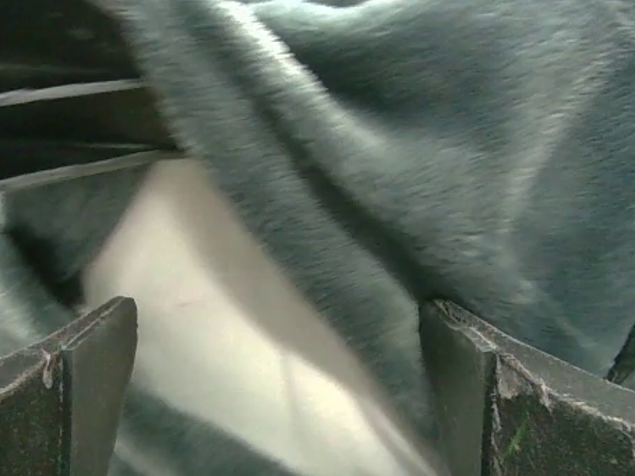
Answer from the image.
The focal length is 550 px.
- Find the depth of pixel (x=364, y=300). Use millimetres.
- 135 millimetres
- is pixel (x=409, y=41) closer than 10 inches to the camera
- yes
